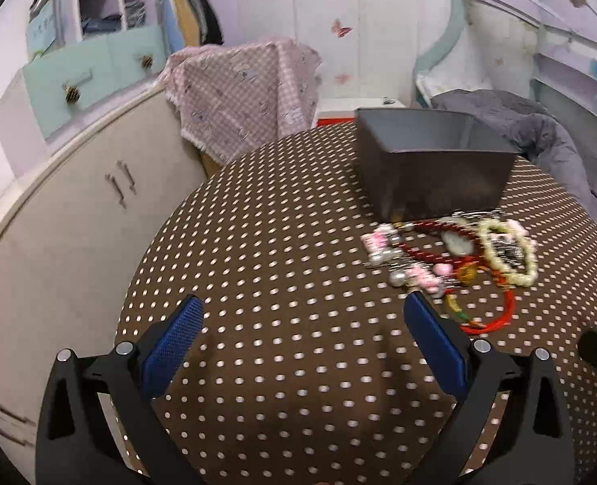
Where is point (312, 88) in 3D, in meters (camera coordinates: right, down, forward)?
(0.072, -0.825, 1.165)

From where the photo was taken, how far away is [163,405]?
4.34 inches

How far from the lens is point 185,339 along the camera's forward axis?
0.094m

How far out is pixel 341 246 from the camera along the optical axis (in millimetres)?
186

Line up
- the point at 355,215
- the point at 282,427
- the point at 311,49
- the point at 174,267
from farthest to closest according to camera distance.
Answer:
the point at 311,49, the point at 355,215, the point at 174,267, the point at 282,427

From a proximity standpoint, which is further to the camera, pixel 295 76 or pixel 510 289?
pixel 295 76

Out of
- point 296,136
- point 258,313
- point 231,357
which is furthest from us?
point 296,136

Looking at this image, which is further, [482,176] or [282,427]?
[482,176]

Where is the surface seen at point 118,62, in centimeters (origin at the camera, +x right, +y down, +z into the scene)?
(-64.0, -61.0, 52.6)

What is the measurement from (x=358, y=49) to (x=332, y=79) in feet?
0.896

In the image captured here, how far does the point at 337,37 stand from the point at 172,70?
1026mm

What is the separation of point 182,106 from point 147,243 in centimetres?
54.7

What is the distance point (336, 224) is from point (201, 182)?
107.0cm

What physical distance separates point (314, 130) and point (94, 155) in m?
0.588

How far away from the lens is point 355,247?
18.4cm

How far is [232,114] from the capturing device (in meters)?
0.872

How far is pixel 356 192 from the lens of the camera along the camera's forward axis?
22.8cm

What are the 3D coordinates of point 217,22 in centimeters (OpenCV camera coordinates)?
(-47.3, -123.7, 94.6)

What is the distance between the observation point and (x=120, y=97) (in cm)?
60.4

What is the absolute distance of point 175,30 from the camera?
2.303 ft

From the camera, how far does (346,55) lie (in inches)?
47.92

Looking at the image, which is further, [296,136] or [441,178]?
[296,136]

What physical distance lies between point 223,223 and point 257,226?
3.3cm
